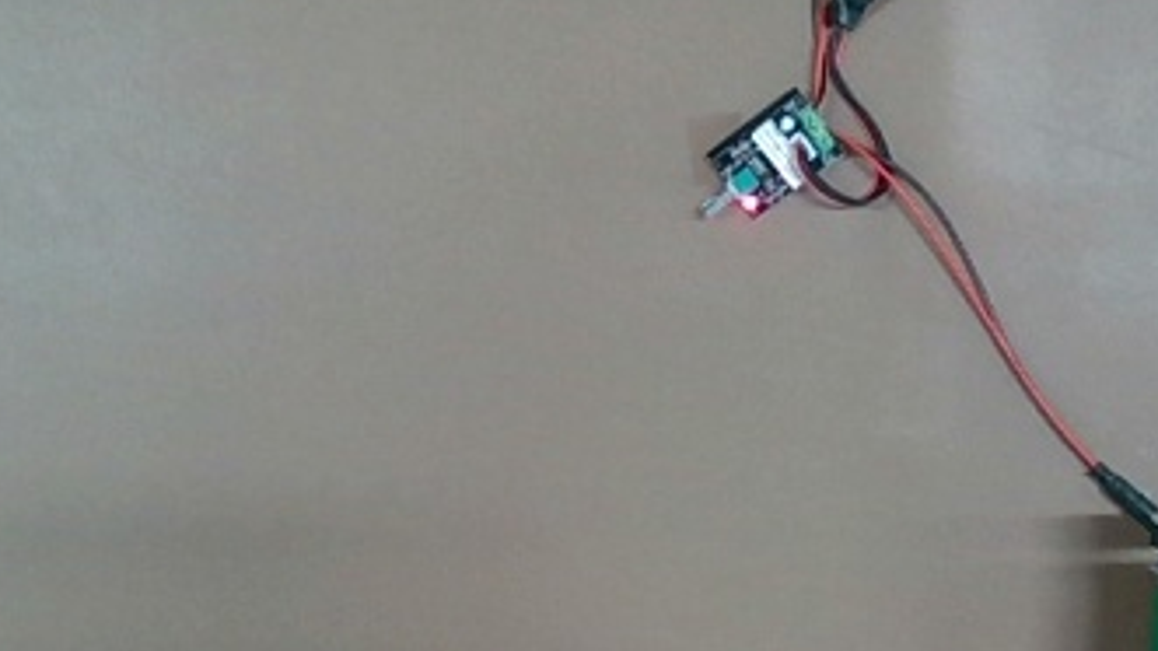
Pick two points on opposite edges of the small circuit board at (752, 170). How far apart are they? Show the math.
Physical size ≈ 6.5 cm
Opposite edges: (700, 210), (820, 120)
Size in the image = √((820 - 700)² + (210 - 120)²) = 150 px
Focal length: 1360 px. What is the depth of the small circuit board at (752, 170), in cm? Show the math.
Depth = focal length · physical size / size in the image = 1360 · 6.5 / 150 = 58.9 cm
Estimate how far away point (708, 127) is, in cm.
59.5
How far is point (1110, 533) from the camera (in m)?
0.620
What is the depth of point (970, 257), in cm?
60.3
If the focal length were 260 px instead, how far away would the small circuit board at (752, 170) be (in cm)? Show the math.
Depth = focal length · physical size / size in the image = 260 · 6.5 / 150 = 11.3 cm
